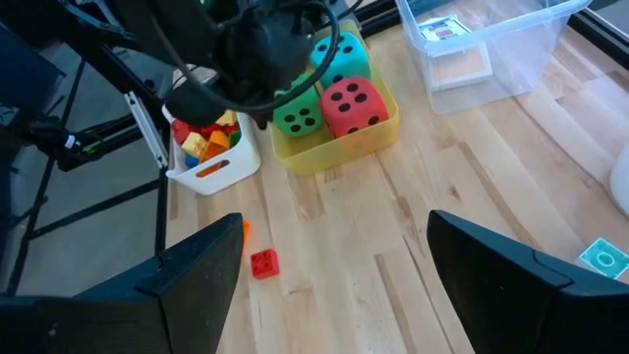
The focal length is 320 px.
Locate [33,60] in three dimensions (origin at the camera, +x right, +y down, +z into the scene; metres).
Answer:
(-2.516, -1.039, 2.866)

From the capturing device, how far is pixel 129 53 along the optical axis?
58.8 centimetres

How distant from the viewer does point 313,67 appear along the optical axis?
1.767ft

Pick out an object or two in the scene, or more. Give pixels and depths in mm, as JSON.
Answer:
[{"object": "teal die", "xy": [343, 62], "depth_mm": 499}, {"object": "red die", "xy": [348, 103], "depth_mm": 445}, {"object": "green die", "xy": [298, 112], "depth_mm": 501}]

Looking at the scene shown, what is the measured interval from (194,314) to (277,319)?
0.37m

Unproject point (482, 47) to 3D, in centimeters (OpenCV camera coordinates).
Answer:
(22.7, -17.2, 42.7)

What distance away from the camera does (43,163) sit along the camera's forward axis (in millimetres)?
2384

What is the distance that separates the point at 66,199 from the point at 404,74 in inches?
92.61

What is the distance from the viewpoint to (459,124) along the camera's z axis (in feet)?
1.53

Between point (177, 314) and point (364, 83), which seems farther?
point (364, 83)

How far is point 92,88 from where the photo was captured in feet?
9.09

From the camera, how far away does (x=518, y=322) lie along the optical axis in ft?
0.22

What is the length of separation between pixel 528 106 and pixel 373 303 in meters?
0.34

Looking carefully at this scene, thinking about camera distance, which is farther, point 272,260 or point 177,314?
point 272,260

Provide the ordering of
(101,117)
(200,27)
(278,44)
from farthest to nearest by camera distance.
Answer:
(101,117) → (278,44) → (200,27)

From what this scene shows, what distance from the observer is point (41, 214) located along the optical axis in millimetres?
2067

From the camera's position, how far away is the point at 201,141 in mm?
538

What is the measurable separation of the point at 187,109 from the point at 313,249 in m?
0.24
